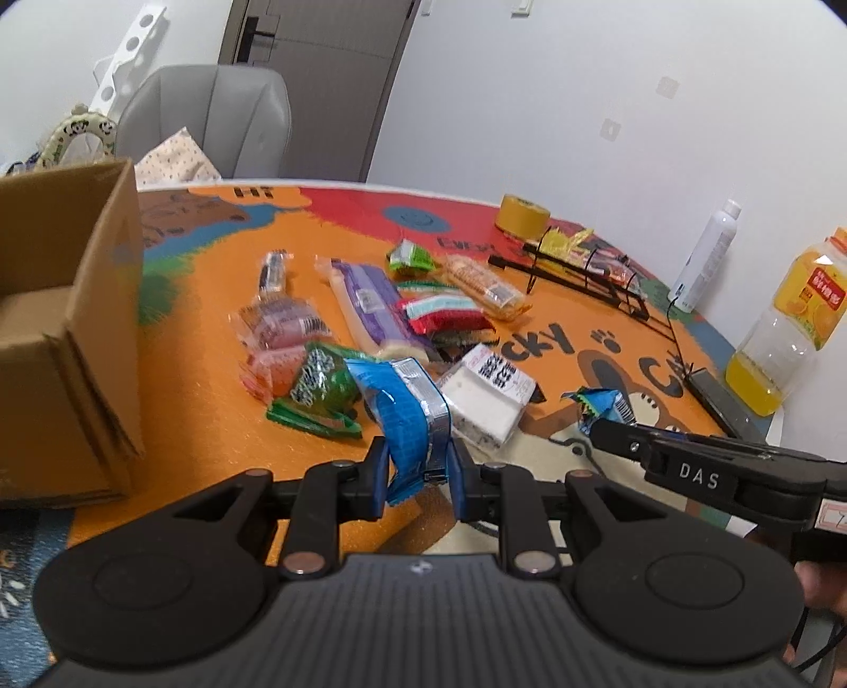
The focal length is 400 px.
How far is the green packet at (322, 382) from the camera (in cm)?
21.3
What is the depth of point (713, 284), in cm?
64.2
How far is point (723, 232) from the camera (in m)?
0.516
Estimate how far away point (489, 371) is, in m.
0.245
